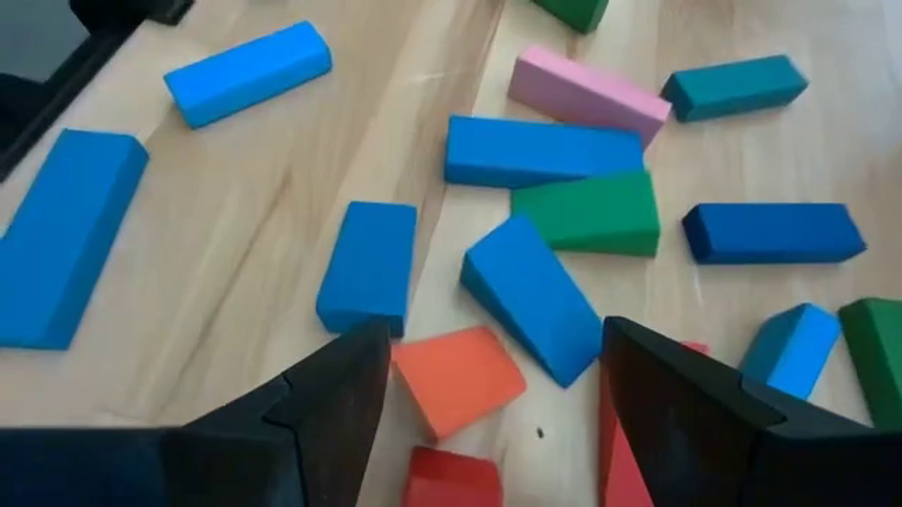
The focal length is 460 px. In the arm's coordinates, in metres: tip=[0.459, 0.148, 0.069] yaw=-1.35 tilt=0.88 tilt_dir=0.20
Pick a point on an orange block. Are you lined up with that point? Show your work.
Orange block: pixel (458, 379)
Spot straight below the gripper: (482, 381)
Gap right in the picture ≈ -0.008 m
Gap up in the picture ≈ -0.001 m
Picture right, in the arm's axes = (cos(yaw), sin(yaw)) = (cos(-1.35), sin(-1.35)) = (0.219, -0.976)
Picture up, in the arm's axes = (-sin(yaw), cos(yaw)) = (0.976, 0.219)
Move = gap right · picture right + gap up · picture up = -0.008 · (0.219, -0.976) + (-0.001) · (0.976, 0.219) = (-0.003, 0.008) m
New position = tip + move = (0.459, 0.148) + (-0.003, 0.008) = (0.456, 0.156) m
Length of the move = √((-0.003)² + 0.008²) = 0.009 m
Lined up (within 0.02 m)? 0.009 < 0.02, so yes
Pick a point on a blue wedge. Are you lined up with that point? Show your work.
Blue wedge: pixel (533, 299)
Spot straight below the gripper: (482, 381)
Gap right in the picture ≈ 0.020 m
Gap up in the picture ≈ 0.032 m
Picture right, in the arm's axes = (cos(yaw), sin(yaw)) = (cos(-1.35), sin(-1.35)) = (0.219, -0.976)
Picture up, in the arm's axes = (-sin(yaw), cos(yaw)) = (0.976, 0.219)
Move = gap right · picture right + gap up · picture up = 0.020 · (0.219, -0.976) + 0.032 · (0.976, 0.219) = (0.036, -0.013) m
New position = tip + move = (0.459, 0.148) + (0.036, -0.013) = (0.495, 0.135) m
Length of the move = √(0.036² + (-0.013)²) = 0.038 m
Lined up (within 0.02 m)? 0.038 ≥ 0.02, so no
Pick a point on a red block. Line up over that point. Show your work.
Red block: pixel (451, 478)
Spot straight below the gripper: (482, 381)
Gap right in the picture ≈ -0.010 m
Gap up in the picture ≈ -0.028 m
Picture right, in the arm's axes = (cos(yaw), sin(yaw)) = (cos(-1.35), sin(-1.35)) = (0.219, -0.976)
Picture up, in the arm's axes = (-sin(yaw), cos(yaw)) = (0.976, 0.219)
Move = gap right · picture right + gap up · picture up = -0.010 · (0.219, -0.976) + (-0.028) · (0.976, 0.219) = (-0.030, 0.004) m
New position = tip + move = (0.459, 0.148) + (-0.030, 0.004) = (0.429, 0.152) m
Length of the move = √((-0.030)² + 0.004²) = 0.030 m
Lined up already (within 0.02 m)? 0.030 ≥ 0.02, so no
